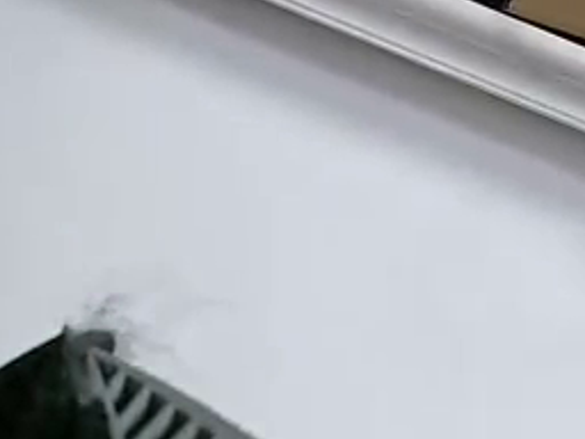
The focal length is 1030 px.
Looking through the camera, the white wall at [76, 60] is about 0.44 m away.
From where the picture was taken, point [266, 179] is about 0.45 m away.
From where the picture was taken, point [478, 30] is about 0.43 m away.
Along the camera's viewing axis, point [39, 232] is 0.46 m out.
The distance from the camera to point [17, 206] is 0.45 m.
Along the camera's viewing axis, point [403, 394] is 0.48 m out.
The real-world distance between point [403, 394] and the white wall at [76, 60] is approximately 0.21 m.
